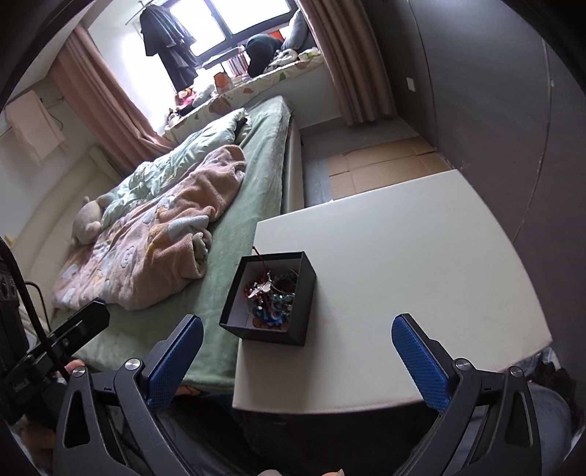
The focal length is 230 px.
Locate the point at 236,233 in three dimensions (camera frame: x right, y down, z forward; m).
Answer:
(-0.133, -0.043, 0.490)

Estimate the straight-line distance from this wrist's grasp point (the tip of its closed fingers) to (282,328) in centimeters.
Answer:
17.4

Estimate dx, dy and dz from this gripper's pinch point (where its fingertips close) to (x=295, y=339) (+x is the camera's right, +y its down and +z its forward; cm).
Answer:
(-0.2, 6.9, 12.8)

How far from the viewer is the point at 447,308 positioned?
23.1 cm

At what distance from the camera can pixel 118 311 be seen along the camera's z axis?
20.33 inches

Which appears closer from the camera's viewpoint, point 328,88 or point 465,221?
point 465,221

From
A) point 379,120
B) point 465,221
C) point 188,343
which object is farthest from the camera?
point 379,120

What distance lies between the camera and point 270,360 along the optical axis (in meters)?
0.282

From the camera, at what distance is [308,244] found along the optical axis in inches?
15.33

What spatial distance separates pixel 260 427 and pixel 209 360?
0.717ft

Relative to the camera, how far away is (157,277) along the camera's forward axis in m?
0.415

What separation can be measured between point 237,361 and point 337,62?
5.521 ft

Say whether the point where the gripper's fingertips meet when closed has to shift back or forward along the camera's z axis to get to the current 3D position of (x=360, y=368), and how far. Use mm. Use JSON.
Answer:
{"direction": "forward", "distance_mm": 105}

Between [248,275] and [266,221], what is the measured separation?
16.3 centimetres

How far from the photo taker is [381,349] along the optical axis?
23.9 centimetres

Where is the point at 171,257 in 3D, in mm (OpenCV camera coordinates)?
(-254, 10, 411)

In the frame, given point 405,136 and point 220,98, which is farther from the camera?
point 220,98

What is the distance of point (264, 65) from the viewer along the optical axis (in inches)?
55.25

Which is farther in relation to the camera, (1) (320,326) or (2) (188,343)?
(1) (320,326)

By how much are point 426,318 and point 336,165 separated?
4.081 feet

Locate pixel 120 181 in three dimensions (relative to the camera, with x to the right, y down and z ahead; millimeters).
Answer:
(-1897, -767, 1805)

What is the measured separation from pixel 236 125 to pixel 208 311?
0.884m

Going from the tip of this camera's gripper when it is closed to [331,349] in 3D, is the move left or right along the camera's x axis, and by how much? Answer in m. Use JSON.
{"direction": "right", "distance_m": 0.044}

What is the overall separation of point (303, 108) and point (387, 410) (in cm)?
187.6

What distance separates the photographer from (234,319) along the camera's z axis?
0.989ft

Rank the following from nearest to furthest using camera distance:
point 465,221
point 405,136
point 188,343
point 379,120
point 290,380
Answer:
point 188,343 → point 290,380 → point 465,221 → point 405,136 → point 379,120

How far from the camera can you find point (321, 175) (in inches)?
51.26
